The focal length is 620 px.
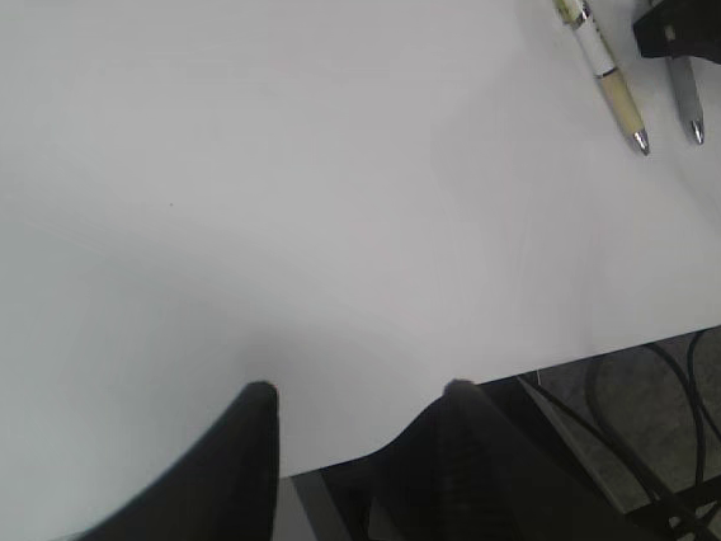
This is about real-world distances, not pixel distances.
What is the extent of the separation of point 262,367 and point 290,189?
3.54 inches

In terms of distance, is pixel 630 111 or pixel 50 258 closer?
pixel 50 258

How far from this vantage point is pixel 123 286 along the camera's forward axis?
11.47 inches

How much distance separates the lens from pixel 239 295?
306 millimetres

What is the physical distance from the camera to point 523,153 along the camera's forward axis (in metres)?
0.340

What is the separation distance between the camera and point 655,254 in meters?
0.369

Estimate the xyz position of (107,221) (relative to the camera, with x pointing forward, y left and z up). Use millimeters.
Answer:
(287, 117, 23)

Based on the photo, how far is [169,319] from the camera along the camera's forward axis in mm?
298

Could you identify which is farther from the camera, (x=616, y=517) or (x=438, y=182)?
(x=438, y=182)

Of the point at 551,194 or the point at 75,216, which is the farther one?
the point at 551,194

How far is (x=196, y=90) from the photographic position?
0.292 meters

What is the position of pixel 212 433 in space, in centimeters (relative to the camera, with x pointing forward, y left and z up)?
(9.7, 2.3, -2.5)

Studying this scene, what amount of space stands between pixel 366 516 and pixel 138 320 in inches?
18.04

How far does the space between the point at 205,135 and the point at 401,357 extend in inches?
5.94

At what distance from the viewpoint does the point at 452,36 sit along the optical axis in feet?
1.059

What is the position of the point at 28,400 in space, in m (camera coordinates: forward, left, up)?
(0.285, 0.151, -0.059)

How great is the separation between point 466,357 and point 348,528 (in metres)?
0.417

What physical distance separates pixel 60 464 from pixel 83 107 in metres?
0.164

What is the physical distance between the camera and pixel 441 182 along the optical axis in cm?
32.9

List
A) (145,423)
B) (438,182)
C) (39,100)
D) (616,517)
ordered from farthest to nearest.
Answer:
(438,182) > (145,423) > (39,100) > (616,517)

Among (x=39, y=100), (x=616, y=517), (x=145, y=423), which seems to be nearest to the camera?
(x=616, y=517)

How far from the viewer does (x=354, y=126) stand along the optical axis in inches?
12.35

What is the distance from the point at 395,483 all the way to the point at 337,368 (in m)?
0.339
